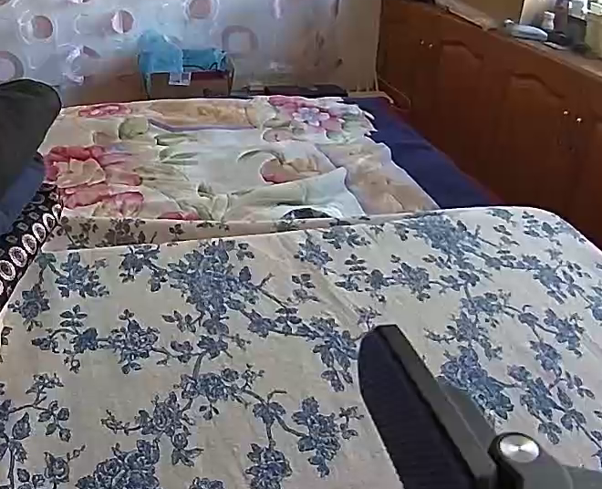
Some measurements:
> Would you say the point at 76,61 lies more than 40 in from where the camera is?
yes
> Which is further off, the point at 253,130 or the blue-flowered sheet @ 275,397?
point at 253,130
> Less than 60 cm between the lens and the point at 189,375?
yes
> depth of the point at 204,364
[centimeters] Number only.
31.6
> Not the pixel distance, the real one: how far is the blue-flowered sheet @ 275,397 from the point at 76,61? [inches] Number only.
71.4
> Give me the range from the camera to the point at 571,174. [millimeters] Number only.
1455
